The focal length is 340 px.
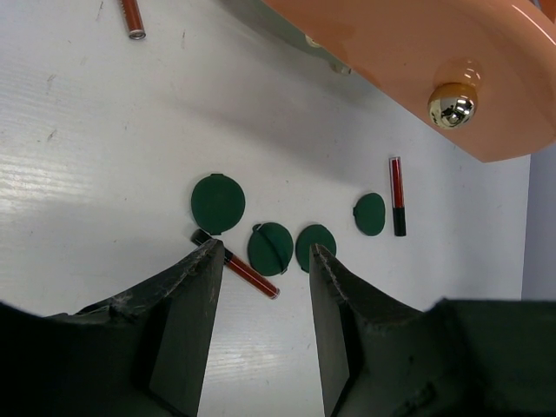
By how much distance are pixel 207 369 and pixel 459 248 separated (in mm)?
433

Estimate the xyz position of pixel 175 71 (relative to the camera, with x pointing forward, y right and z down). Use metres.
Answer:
(0.288, -0.087, -0.119)

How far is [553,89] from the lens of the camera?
15.2 centimetres

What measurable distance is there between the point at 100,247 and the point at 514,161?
2.394 ft

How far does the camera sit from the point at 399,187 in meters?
0.44

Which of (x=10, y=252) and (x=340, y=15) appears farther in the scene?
(x=10, y=252)

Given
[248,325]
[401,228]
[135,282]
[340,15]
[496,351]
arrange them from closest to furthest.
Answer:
[496,351] < [340,15] < [135,282] < [248,325] < [401,228]

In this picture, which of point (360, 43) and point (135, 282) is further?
point (135, 282)

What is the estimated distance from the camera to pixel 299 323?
364 millimetres

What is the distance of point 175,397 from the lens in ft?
0.29

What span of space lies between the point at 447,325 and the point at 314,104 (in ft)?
1.19

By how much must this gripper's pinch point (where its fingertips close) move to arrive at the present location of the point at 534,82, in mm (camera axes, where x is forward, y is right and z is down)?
(1, 120, -74)

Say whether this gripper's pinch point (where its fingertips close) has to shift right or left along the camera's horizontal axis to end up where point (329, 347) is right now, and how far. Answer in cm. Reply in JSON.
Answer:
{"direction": "right", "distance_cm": 2.0}

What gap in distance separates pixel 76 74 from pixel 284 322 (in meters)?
0.28

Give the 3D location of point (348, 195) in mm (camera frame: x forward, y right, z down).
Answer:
(403, 83, -20)

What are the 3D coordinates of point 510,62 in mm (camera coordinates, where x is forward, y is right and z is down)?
(142, 98, -63)

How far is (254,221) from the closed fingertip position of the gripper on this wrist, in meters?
0.18

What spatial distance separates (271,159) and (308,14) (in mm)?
201

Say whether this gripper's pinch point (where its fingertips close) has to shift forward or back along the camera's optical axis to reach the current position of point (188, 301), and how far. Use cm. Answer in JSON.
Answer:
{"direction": "back", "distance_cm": 5.1}

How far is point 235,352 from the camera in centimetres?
32.1

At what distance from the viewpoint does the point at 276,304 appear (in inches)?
13.66

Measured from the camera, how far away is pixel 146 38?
27.4 cm

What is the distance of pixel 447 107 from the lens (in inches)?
6.47

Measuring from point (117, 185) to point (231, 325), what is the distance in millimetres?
160

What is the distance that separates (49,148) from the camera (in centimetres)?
23.8

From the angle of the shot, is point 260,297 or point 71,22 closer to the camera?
point 71,22

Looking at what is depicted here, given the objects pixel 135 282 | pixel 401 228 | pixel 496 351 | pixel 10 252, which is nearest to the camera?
pixel 496 351
